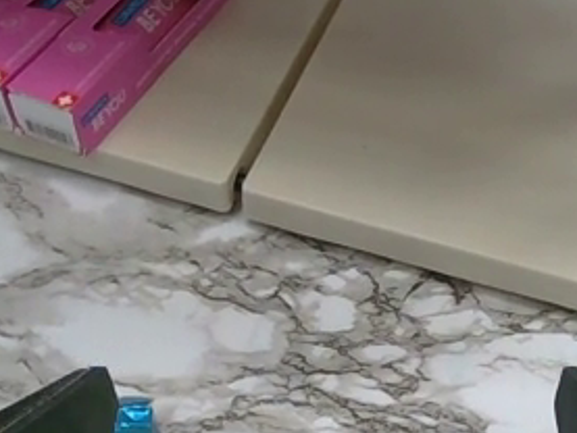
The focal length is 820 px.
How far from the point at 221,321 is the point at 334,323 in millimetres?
55

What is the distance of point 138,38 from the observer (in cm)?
44.1

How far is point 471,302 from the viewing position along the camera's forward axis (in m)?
0.403

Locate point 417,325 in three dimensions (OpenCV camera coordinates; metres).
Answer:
(0.064, 0.054, 0.396)

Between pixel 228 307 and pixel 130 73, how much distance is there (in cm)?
13.3

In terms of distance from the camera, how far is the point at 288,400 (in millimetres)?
374

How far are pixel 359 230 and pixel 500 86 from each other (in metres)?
0.128

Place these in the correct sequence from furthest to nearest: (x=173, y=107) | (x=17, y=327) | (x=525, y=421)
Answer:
1. (x=173, y=107)
2. (x=17, y=327)
3. (x=525, y=421)

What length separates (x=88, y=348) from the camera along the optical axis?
1.291 feet

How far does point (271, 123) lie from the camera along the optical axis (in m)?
0.450

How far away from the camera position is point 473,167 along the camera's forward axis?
42.0cm

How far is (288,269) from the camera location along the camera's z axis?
418 mm

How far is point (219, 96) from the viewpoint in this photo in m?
0.454

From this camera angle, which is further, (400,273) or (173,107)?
(173,107)

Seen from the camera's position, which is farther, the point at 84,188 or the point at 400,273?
the point at 84,188

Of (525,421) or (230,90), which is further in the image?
(230,90)

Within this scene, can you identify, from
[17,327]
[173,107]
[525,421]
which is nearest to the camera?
[525,421]

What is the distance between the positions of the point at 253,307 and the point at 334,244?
55 millimetres

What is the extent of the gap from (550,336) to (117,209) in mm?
234

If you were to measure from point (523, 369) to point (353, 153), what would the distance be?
0.140 metres

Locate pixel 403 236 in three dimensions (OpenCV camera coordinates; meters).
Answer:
(0.056, 0.010, 0.395)

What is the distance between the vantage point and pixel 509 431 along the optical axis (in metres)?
0.361

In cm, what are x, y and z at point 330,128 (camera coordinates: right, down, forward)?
(2.3, -4.6, 43.9)
